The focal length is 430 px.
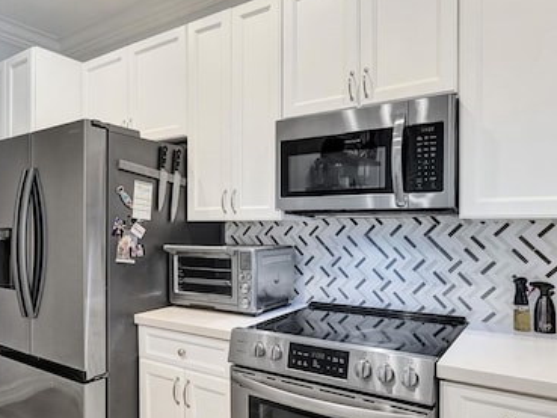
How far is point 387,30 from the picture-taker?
174cm

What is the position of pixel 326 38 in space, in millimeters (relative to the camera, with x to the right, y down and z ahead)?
(209, -718, 1888)

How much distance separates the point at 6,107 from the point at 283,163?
2.14 m

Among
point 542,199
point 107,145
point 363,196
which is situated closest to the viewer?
point 542,199

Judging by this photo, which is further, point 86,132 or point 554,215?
point 86,132

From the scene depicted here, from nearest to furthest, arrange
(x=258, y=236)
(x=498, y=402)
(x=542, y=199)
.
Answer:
(x=498, y=402)
(x=542, y=199)
(x=258, y=236)

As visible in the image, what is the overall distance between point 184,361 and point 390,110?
4.48ft

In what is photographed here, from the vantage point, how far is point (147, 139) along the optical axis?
2.28 m

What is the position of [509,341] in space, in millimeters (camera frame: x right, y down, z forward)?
(843, 485, 1523)

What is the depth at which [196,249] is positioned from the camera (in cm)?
211

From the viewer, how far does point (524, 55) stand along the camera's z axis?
4.84 feet

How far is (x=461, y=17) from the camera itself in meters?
1.59

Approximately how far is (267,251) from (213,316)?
15.7 inches

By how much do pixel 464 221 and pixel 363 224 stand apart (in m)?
0.48

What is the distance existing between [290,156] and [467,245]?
86 cm

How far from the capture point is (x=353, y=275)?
7.09 ft

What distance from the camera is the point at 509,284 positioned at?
175 centimetres

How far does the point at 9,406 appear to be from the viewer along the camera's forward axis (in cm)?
223

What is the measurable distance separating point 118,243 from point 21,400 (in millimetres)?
990

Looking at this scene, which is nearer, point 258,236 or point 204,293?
point 204,293

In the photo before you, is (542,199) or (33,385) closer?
(542,199)

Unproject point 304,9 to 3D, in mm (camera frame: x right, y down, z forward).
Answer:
(116, -863, 1954)

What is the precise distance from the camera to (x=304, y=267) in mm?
2333
